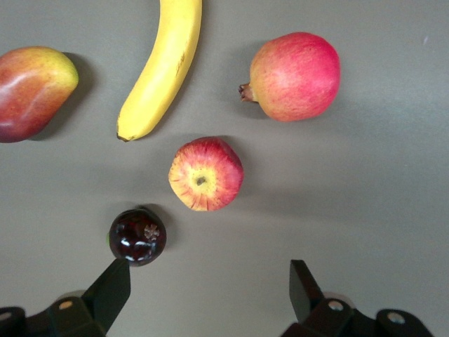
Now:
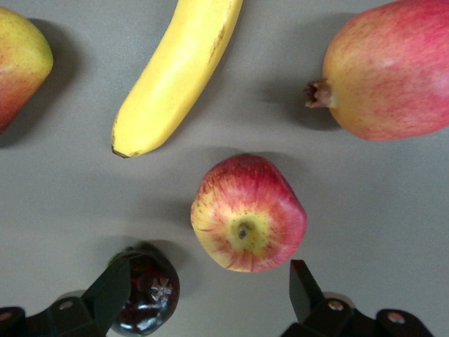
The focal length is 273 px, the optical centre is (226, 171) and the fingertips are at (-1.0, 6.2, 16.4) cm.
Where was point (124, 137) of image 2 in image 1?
[124, 126]
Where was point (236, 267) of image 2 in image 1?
[197, 206]
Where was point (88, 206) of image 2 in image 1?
[101, 180]
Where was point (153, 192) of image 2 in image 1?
[146, 167]
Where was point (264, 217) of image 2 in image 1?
[212, 171]
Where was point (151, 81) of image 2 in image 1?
[140, 89]
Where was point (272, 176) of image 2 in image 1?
[216, 145]
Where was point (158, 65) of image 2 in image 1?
[145, 79]
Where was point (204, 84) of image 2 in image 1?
[176, 90]
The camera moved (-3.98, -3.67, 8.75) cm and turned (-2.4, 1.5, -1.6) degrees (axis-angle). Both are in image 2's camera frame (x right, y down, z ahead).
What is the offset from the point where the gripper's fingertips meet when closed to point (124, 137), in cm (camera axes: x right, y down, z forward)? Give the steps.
Same point in image 1: (124, 126)
Lens distortion: small
Without the rotation = (124, 126) rotated by (2.4, -1.5, 1.6) degrees = (116, 111)
Disparity in y = 111 - 137 = -26 px
Pixels from centre = 111 - 171 = -60 px
Depth = (focal length * move down - pixels from centre * move ahead) / disparity = (273 * (-3.67) - (-60) * 8.75) / (-26) = (-1001.91 - (-525)) / (-26) = -476.91 / (-26) = 18.3 cm
Right of the camera = (x - centre x) * depth / focal length = (124 - 226) * 18.3 / 273 = -6.8 cm
Down from the camera = (y - centre y) * depth / focal length = (137 - 171) * 18.3 / 273 = -2.3 cm
Offset = (right, down, depth) - fingertips = (-6.8, -2.3, 18.3) - (-1.0, 6.2, 16.4) = (-5.8, -8.5, 1.9) cm
Between the fingers? no
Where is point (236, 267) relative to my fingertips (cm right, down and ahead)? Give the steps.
Same point in image 1: (197, 206)
Lens distortion: small
Without the rotation = (197, 206) rotated by (2.4, -1.5, 1.6) degrees = (189, 194)
Disparity in y = 194 - 267 = -73 px
Pixels from centre = 194 - 171 = 23 px
Depth = (focal length * move down - pixels from centre * move ahead) / disparity = (273 * (-3.67) - 23 * 8.75) / (-73) = (-1001.91 - 201.25) / (-73) = -1203.16 / (-73) = 16.5 cm
Right of the camera = (x - centre x) * depth / focal length = (236 - 226) * 16.5 / 273 = 0.6 cm
Down from the camera = (y - centre y) * depth / focal length = (267 - 171) * 16.5 / 273 = 5.8 cm
Offset = (right, down, depth) - fingertips = (0.6, 5.8, 16.5) - (-1.0, 6.2, 16.4) = (1.6, -0.4, 0.1) cm
Between the fingers? yes
